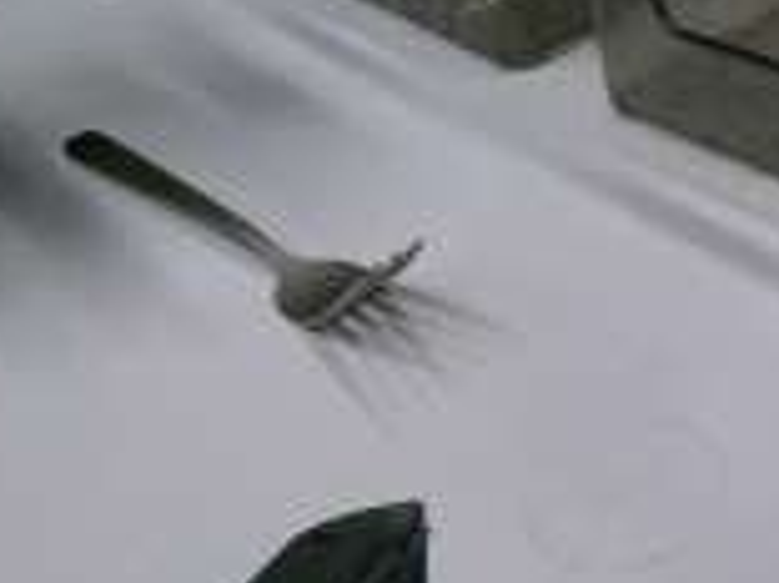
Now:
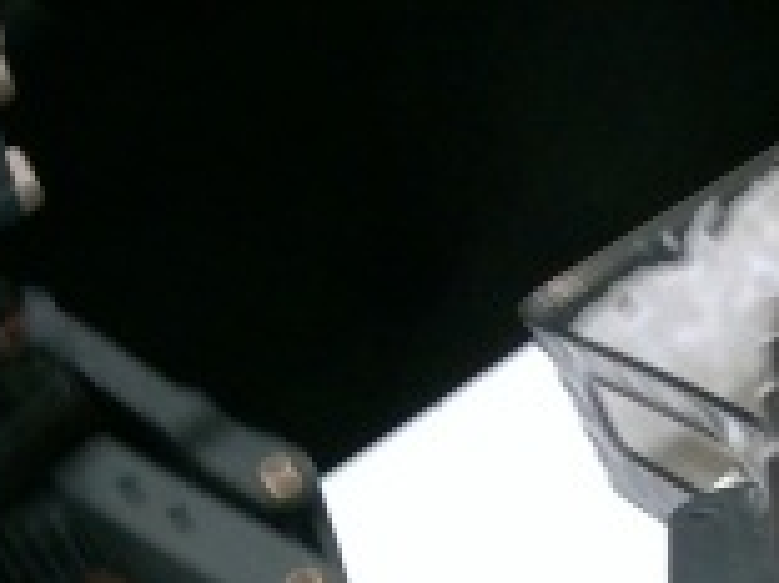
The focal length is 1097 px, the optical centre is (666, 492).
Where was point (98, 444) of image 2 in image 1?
out of view
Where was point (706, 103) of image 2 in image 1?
out of view
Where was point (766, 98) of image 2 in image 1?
out of view
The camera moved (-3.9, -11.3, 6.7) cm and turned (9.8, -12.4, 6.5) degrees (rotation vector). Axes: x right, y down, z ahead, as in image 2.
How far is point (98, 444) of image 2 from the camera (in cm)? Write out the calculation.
Match in image 1: out of view, so can't triangulate
Estimated depth ≈ 16.4 cm
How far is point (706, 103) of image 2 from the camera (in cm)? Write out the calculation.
Match in image 1: out of view, so can't triangulate
Estimated depth ≈ 132.0 cm
